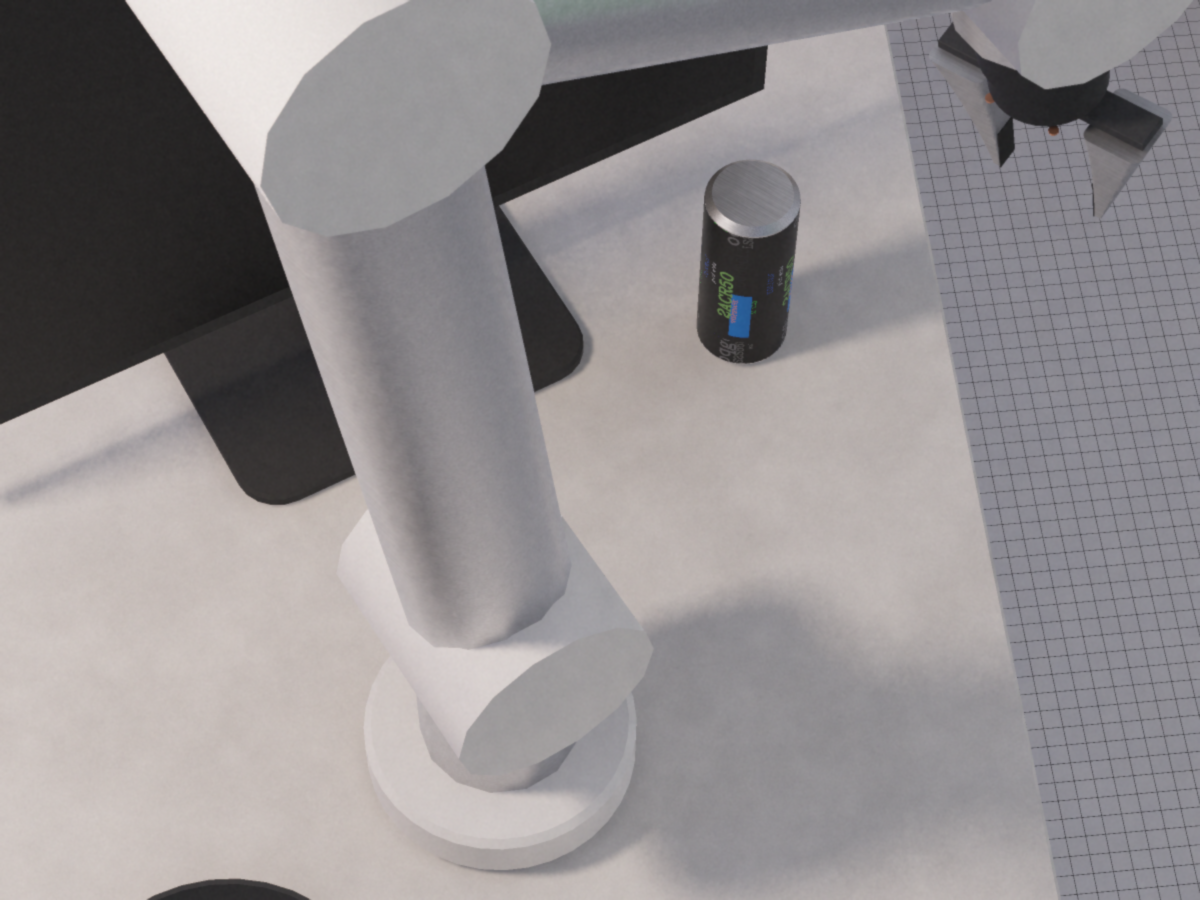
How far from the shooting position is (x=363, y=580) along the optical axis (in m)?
1.355

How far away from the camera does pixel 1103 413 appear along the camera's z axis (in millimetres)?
2541

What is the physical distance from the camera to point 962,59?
4.253ft

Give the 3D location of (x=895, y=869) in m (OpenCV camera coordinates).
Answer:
(0.155, 0.220, 1.467)

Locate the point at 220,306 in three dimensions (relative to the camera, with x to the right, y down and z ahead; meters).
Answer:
(-0.209, -0.079, 1.540)

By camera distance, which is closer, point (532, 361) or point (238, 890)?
point (238, 890)

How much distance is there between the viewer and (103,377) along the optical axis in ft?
5.043

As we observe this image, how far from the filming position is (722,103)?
64.47 inches

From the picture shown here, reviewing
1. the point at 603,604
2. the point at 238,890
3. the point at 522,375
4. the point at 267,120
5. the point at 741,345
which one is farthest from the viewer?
the point at 741,345

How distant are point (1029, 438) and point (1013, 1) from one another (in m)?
1.447

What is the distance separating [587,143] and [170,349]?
0.265 metres

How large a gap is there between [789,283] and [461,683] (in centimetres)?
38.2

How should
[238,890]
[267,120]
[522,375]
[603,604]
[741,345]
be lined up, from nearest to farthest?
[267,120], [522,375], [603,604], [238,890], [741,345]

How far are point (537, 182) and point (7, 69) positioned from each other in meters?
0.383

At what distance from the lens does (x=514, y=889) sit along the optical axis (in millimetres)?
1460

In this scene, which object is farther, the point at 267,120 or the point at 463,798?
the point at 463,798

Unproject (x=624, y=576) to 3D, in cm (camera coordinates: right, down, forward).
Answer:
(1.4, 7.1, 155.8)

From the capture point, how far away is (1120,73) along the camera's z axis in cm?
274.9

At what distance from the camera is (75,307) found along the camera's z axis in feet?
4.838

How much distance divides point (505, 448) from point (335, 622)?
0.403m

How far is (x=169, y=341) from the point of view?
1542mm

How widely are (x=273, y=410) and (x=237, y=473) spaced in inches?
1.80
